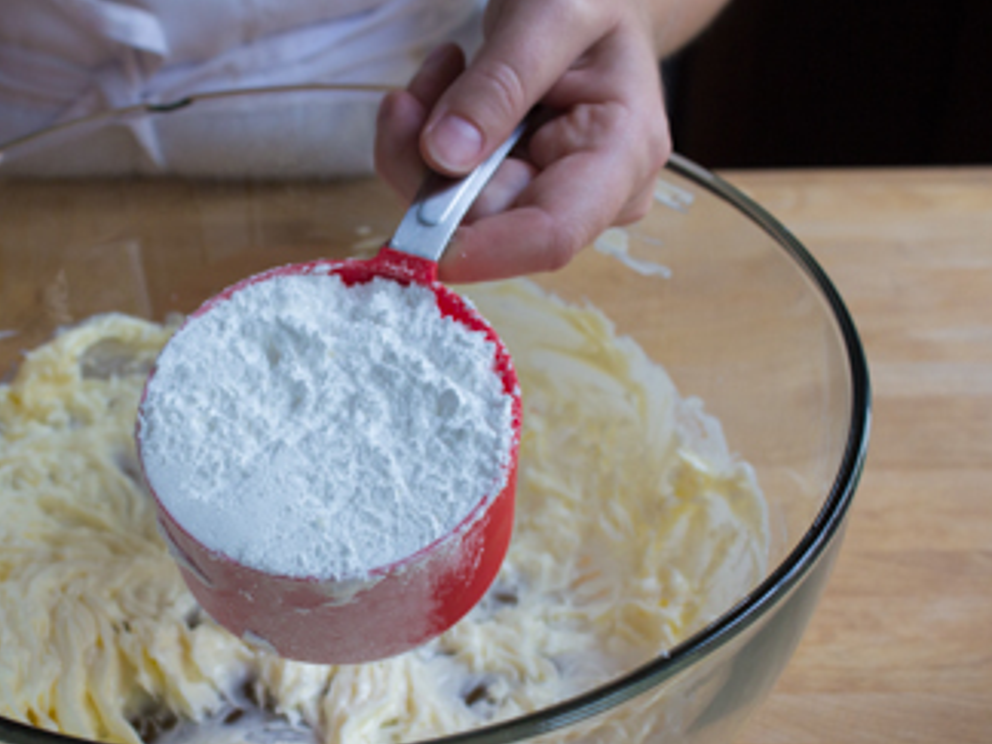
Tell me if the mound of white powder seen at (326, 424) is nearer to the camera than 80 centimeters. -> yes
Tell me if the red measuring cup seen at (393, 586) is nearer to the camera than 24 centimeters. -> no
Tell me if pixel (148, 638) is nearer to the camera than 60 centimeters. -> yes
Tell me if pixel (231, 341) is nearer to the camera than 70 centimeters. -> yes
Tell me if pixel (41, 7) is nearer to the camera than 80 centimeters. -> yes
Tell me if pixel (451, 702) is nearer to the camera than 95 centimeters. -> yes
